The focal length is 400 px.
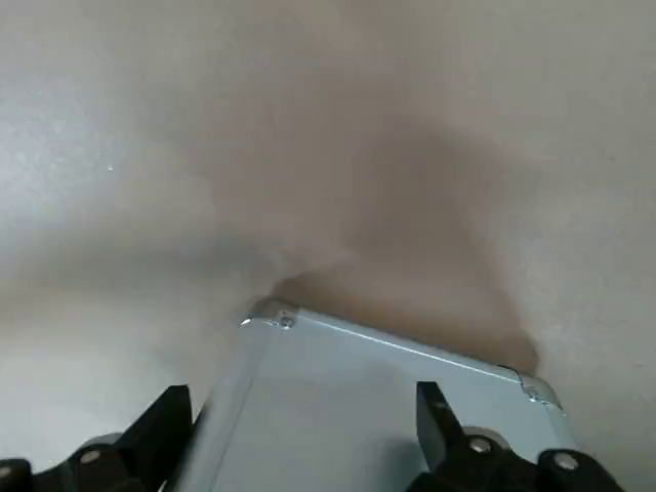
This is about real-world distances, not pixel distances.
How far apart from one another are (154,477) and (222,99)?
0.432 feet

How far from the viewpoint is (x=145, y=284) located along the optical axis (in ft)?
0.684

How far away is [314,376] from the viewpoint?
0.159 metres

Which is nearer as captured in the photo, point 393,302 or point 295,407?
point 295,407

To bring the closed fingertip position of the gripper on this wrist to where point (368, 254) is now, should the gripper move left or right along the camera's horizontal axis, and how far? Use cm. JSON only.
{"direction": "right", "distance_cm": 2.7}

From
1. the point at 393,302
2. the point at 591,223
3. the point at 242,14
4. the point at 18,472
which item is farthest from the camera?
the point at 393,302

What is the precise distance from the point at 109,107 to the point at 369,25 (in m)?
0.110

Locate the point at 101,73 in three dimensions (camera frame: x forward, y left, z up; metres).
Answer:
(0.157, 0.091, 0.070)

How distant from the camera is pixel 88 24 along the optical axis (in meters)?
0.149

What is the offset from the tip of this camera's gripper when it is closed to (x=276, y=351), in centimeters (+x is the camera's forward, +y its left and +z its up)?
(0.9, 1.4, 1.2)

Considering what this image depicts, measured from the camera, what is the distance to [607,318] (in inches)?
7.32

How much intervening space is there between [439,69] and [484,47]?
0.016 m

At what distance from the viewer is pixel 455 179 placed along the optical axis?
16.2 cm

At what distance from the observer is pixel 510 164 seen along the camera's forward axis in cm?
15.6

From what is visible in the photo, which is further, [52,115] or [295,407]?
[52,115]

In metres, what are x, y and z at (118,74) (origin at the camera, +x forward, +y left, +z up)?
(0.157, 0.084, 0.069)

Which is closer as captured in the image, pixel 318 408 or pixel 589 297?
pixel 318 408

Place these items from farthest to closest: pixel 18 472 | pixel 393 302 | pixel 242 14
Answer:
pixel 393 302, pixel 242 14, pixel 18 472

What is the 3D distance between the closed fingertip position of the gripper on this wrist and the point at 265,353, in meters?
0.022

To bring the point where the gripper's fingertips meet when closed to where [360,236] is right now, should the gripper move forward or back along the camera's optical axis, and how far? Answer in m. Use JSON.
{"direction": "forward", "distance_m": 0.024}

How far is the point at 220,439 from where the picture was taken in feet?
0.417

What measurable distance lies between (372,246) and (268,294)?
0.060m

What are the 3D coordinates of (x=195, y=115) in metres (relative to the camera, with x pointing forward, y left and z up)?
(0.161, 0.055, 0.054)

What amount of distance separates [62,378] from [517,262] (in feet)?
0.922

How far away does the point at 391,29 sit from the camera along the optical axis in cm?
13.8

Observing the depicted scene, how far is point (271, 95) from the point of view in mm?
154

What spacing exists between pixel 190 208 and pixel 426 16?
125 mm
